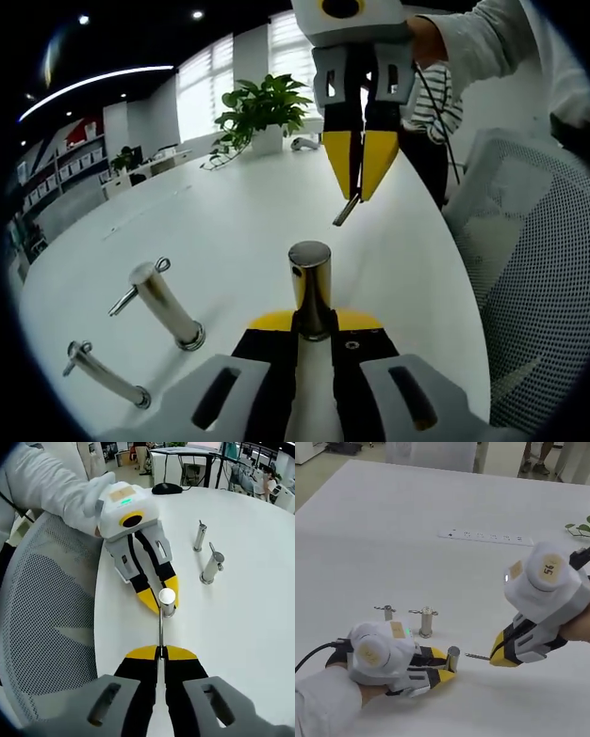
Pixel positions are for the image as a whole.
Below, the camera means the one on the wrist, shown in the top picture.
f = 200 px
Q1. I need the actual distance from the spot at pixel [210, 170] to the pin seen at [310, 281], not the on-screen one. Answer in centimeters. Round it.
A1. 68 centimeters

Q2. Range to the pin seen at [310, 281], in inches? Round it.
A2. 4 inches

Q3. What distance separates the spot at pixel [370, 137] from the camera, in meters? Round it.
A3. 0.11 meters

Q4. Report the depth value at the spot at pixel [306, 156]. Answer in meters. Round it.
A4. 0.69 meters

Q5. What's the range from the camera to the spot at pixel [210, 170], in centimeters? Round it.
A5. 66 centimeters

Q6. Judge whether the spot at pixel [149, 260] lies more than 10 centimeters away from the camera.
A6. yes

